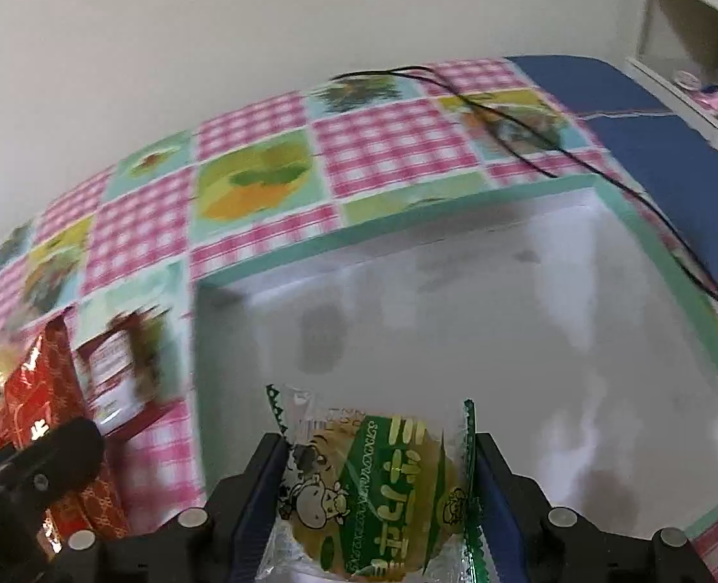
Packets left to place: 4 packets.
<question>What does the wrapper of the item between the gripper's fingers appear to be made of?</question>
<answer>It appears to be made of thin, partly transparent plastic.</answer>
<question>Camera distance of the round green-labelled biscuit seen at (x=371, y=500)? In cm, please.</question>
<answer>9.1</answer>
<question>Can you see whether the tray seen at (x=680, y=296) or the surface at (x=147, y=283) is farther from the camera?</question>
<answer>surface at (x=147, y=283)</answer>
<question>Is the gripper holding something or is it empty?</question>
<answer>Holding something</answer>
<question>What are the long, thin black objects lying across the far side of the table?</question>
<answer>Cables or cords</answer>
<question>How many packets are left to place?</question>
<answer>4 packets</answer>
